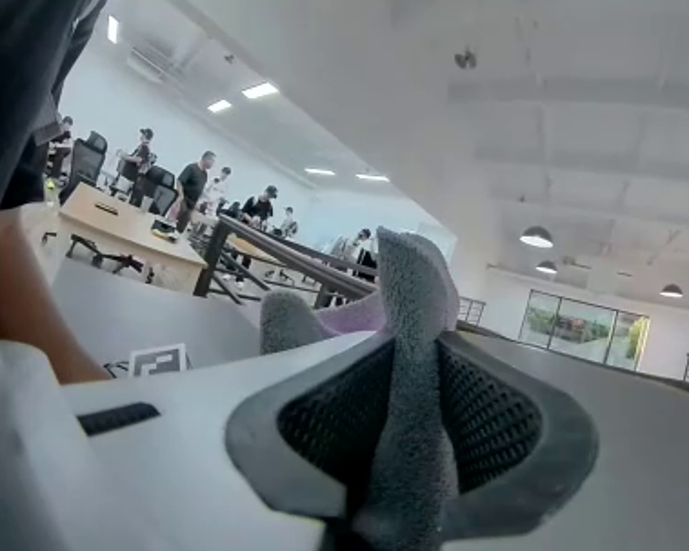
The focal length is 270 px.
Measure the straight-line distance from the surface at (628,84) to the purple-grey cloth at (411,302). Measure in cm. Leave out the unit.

360.7

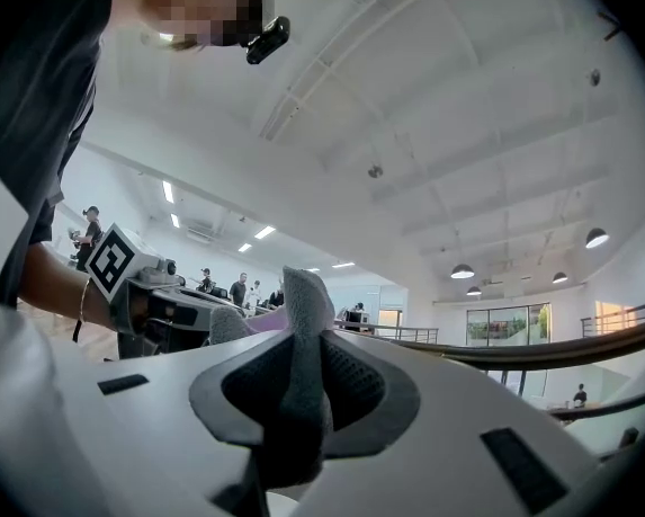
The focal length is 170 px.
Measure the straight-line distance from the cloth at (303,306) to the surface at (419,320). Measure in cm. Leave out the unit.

635.0

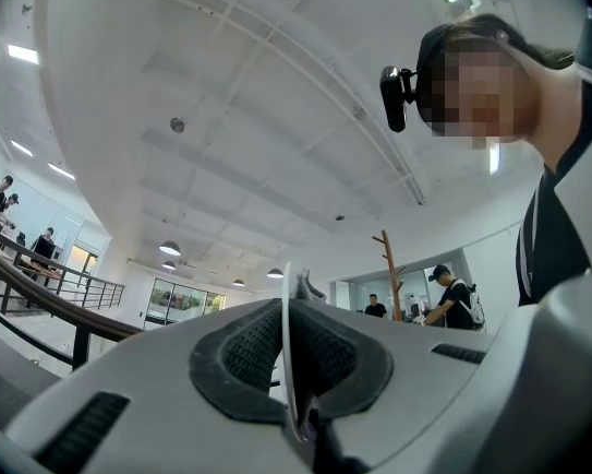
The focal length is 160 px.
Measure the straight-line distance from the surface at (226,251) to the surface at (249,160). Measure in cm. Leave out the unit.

410.0

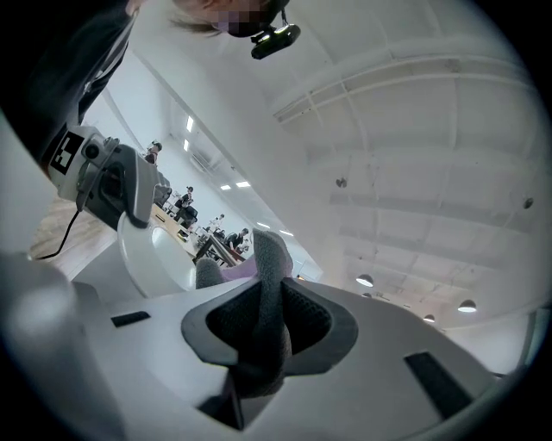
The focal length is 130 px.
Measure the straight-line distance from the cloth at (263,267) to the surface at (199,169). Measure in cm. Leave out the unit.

639.5

